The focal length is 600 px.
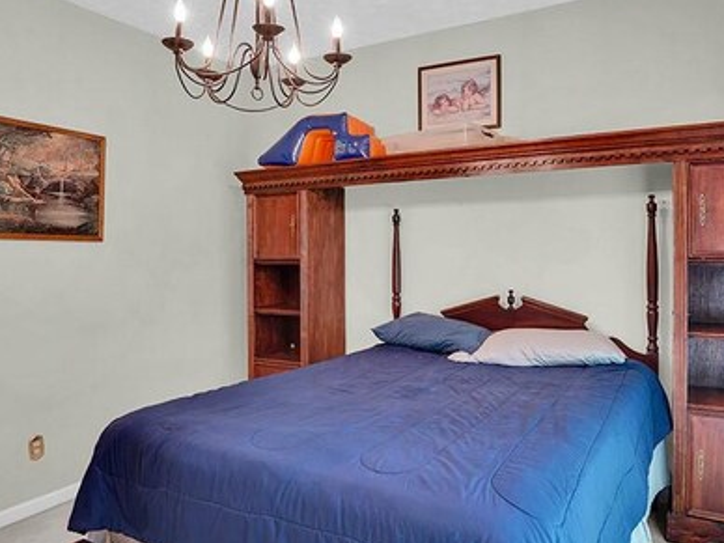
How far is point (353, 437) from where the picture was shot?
184cm

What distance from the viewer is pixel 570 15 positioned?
10.6ft

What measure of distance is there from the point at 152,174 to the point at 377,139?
4.60 ft

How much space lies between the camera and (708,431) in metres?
2.62

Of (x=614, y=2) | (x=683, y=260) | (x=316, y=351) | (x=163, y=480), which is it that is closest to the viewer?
(x=163, y=480)

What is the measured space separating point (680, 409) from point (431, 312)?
4.87ft

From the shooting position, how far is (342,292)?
4.04m

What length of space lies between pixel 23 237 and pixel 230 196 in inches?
57.8

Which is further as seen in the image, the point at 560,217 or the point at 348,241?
the point at 348,241

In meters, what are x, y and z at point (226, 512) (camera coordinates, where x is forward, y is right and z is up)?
(1.67, -0.36, -0.64)

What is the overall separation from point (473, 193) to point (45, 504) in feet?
9.42

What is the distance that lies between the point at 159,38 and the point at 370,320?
87.5 inches

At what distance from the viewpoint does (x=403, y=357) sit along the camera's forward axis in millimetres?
3187

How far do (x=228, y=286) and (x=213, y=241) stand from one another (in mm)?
348

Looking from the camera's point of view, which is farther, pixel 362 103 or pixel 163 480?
pixel 362 103

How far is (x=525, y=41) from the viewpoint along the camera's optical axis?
338cm

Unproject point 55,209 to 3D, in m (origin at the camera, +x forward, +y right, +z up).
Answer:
(3.17, -1.61, 0.33)

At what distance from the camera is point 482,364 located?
2975 mm

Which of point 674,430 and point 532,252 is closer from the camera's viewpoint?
point 674,430

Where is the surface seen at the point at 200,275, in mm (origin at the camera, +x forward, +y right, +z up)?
(4031, -1074, -19)

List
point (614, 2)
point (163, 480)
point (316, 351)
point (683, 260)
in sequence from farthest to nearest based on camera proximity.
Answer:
point (316, 351)
point (614, 2)
point (683, 260)
point (163, 480)

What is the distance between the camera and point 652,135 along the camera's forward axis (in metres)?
2.64

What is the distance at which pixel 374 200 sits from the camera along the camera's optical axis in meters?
3.91
